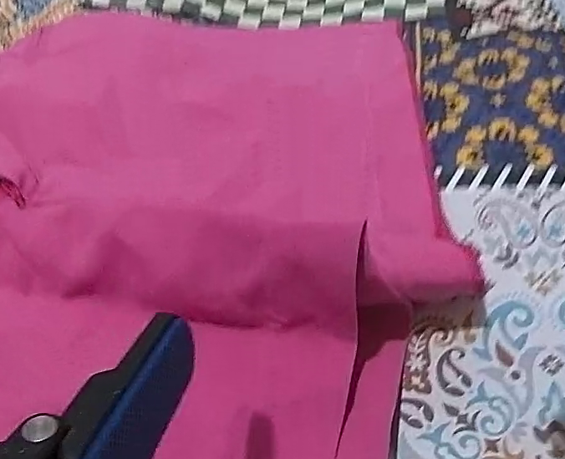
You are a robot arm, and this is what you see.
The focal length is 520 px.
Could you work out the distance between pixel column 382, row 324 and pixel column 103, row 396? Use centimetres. 11.3 centimetres.
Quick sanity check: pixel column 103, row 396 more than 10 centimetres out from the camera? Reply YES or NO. NO.
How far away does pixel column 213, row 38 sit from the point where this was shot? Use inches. 12.2 inches.
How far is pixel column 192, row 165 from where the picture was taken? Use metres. 0.227 metres.
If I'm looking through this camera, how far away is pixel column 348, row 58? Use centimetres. 28.1 centimetres.
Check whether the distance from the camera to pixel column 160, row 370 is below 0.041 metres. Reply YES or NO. NO.
